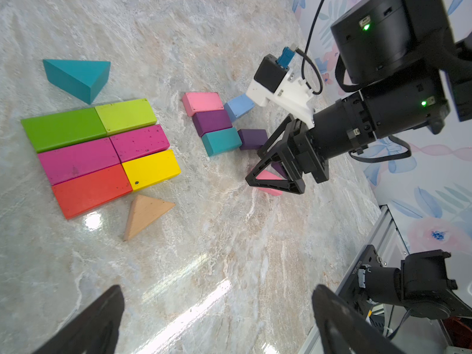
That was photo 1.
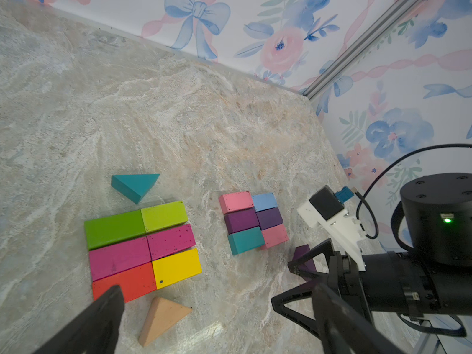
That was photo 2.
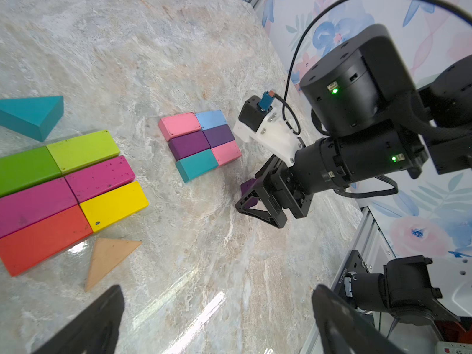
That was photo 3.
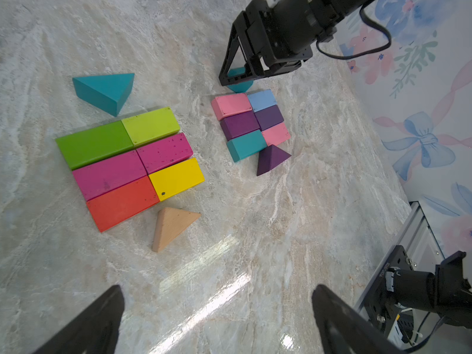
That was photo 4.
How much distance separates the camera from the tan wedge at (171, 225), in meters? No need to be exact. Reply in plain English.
Along the camera's viewing axis, the tan wedge at (171, 225) is 0.19 m out.
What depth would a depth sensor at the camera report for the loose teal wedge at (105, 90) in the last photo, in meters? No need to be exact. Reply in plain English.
From where the picture was taken, the loose teal wedge at (105, 90) in the last photo is about 0.19 m away.
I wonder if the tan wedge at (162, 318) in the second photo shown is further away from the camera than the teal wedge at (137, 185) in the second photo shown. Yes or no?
No.
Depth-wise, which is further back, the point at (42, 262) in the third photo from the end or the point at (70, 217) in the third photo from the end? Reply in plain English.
When the point at (42, 262) in the third photo from the end and the point at (70, 217) in the third photo from the end are compared by camera distance, the farther is the point at (70, 217) in the third photo from the end.
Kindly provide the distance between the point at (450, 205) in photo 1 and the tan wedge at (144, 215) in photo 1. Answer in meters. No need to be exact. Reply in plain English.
Straight-line distance, the point at (450, 205) in photo 1 to the tan wedge at (144, 215) in photo 1: 0.73 m.
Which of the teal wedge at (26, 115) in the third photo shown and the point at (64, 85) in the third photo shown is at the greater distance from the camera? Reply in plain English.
Comparing how far the teal wedge at (26, 115) in the third photo shown and the point at (64, 85) in the third photo shown are from the camera, the farther is the point at (64, 85) in the third photo shown.
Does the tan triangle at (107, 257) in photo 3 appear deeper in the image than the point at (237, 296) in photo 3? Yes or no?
No.
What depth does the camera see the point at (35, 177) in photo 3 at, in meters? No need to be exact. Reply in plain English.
The camera sees the point at (35, 177) in photo 3 at a depth of 0.16 m.
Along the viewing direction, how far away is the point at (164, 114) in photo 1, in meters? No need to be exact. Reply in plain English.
The image puts the point at (164, 114) in photo 1 at a depth of 0.26 m.
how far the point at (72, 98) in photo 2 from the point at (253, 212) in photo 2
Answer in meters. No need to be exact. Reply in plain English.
Between the point at (72, 98) in photo 2 and the point at (253, 212) in photo 2, the distance is 0.32 m.
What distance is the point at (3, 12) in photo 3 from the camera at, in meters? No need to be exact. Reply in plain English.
The range from the camera to the point at (3, 12) in photo 3 is 0.20 m.
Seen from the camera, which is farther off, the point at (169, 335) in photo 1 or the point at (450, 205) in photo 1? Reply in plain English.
Between the point at (169, 335) in photo 1 and the point at (450, 205) in photo 1, the one lying at greater depth is the point at (450, 205) in photo 1.
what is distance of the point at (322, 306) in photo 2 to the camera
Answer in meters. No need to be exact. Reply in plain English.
Seen from the camera, the point at (322, 306) in photo 2 lies at a depth of 0.09 m.
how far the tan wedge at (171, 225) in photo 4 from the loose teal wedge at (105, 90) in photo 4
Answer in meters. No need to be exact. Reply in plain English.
The distance separating the tan wedge at (171, 225) in photo 4 and the loose teal wedge at (105, 90) in photo 4 is roughly 0.14 m.
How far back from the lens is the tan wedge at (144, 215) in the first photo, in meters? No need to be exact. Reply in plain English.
The distance from the camera to the tan wedge at (144, 215) in the first photo is 0.19 m.
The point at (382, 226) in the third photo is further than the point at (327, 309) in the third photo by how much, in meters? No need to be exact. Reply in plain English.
The distance from the camera to the point at (382, 226) in the third photo exceeds that to the point at (327, 309) in the third photo by 0.56 m.
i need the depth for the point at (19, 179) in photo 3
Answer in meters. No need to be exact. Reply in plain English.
The point at (19, 179) in photo 3 appears at a camera distance of 0.16 m.
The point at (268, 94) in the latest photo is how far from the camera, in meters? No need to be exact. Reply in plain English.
The point at (268, 94) in the latest photo has a depth from the camera of 0.34 m.
